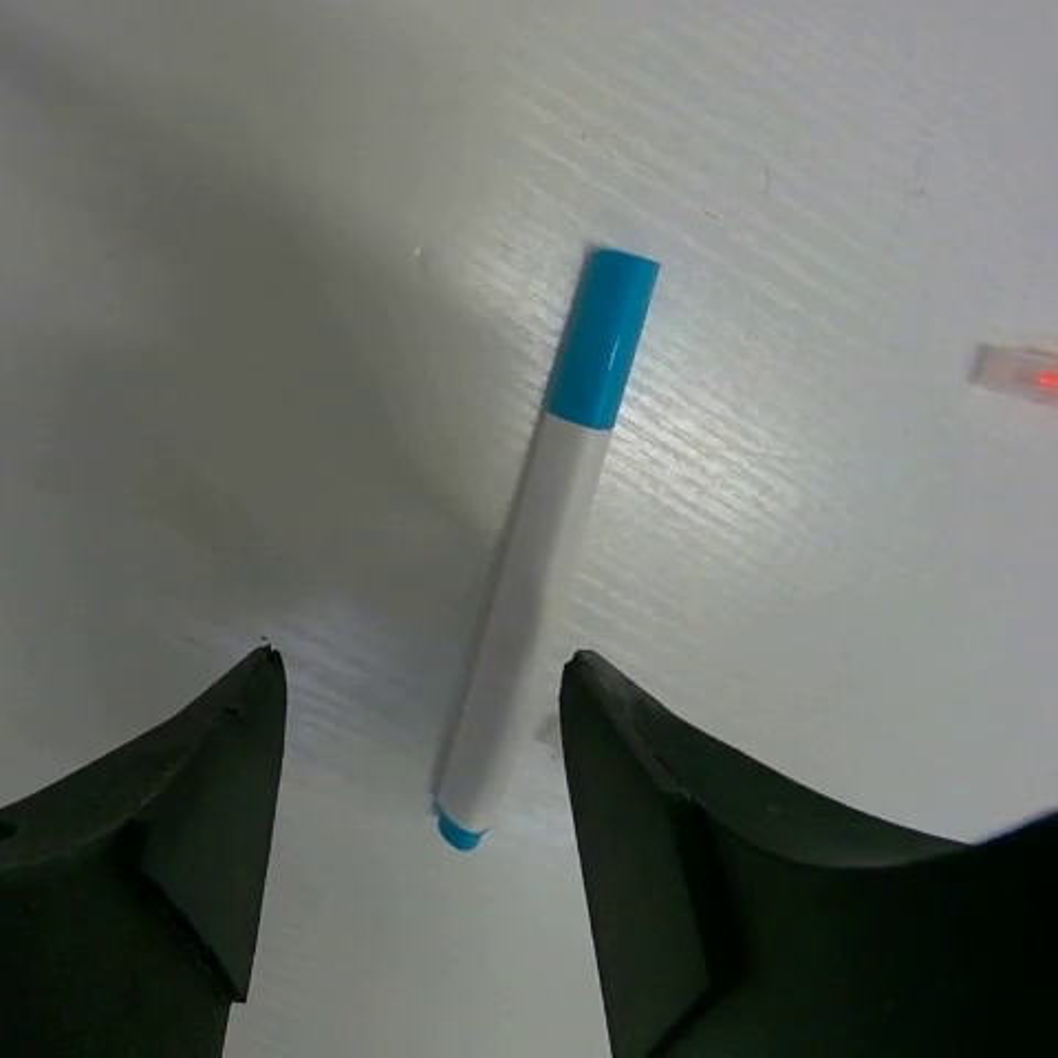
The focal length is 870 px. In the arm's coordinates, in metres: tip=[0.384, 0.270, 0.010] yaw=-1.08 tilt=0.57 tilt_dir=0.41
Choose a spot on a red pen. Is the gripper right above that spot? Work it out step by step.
Red pen: at (1054, 380)
Where the gripper would land: (418, 613)
Error right in the image ≈ 0.125 m
Error up in the image ≈ 0.044 m
Image right, in the arm's axes = (cos(yaw), sin(yaw)) = (cos(-1.08), sin(-1.08)) = (0.471, -0.882)
Image up, in the arm's axes = (-sin(yaw), cos(yaw)) = (0.882, 0.471)
Move = error right × image right + error up × image up = 0.125 × (0.471, -0.882) + 0.044 × (0.882, 0.471) = (0.098, -0.090) m
Target = tip + move = (0.384, 0.270) + (0.098, -0.090) = (0.482, 0.180) m
Length of the move = √(0.098² + (-0.090)²) = 0.133 m
Lined up (within 0.02 m)? 0.133 ≥ 0.02, so no
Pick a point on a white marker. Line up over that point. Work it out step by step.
White marker: at (525, 583)
Where the gripper would land: (418, 613)
Error right in the image ≈ 0.021 m
Error up in the image ≈ 0.006 m
Image right, in the arm's axes = (cos(yaw), sin(yaw)) = (cos(-1.08), sin(-1.08)) = (0.471, -0.882)
Image up, in the arm's axes = (-sin(yaw), cos(yaw)) = (0.882, 0.471)
Move = error right × image right + error up × image up = 0.021 × (0.471, -0.882) + 0.006 × (0.882, 0.471) = (0.015, -0.016) m
Target = tip + move = (0.384, 0.270) + (0.015, -0.016) = (0.399, 0.254) m
Length of the move = √(0.015² + (-0.016)²) = 0.022 m
Lined up to begin with (within 0.02 m)? 0.022 ≥ 0.02, so no
